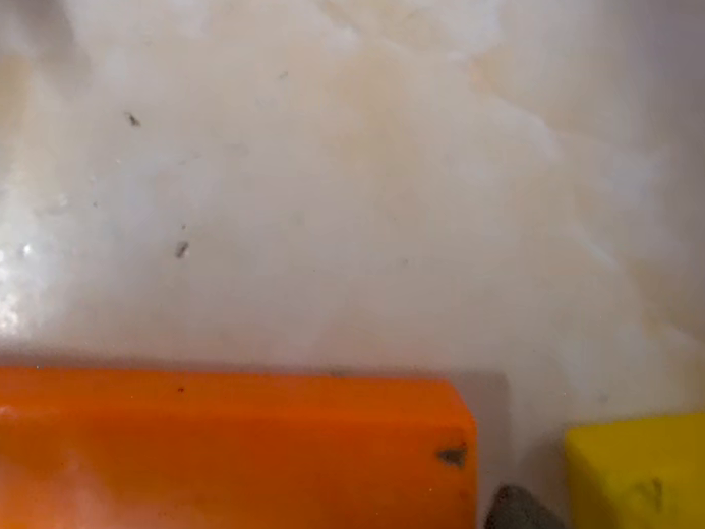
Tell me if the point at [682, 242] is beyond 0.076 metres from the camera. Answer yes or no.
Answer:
yes
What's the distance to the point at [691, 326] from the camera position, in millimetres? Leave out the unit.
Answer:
119
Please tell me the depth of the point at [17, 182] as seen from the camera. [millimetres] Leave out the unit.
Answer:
102
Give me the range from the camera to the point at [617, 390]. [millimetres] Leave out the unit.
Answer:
119
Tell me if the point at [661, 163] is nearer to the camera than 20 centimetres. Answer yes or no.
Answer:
yes
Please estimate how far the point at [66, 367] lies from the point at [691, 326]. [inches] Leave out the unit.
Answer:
3.7
